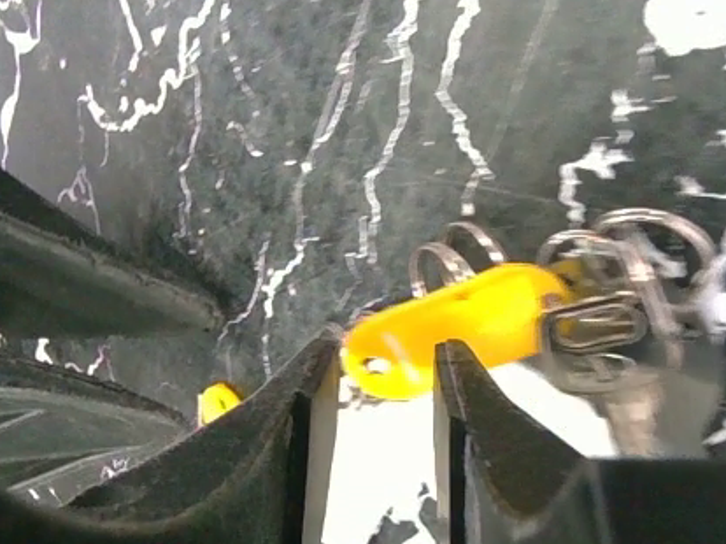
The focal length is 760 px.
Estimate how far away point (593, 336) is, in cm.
15.1
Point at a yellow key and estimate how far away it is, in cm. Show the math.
Position in the image: (483, 311)
Edges: (350, 374), (565, 290)
Span in the image = √((565 - 350)² + (374 - 290)²) = 231 px
Real span ≈ 4.6 cm
Depth = focal length · real span / span in the image = 760 · 4.6 / 231 = 15.1 cm
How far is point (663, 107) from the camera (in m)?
0.135
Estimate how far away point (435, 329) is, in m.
0.149
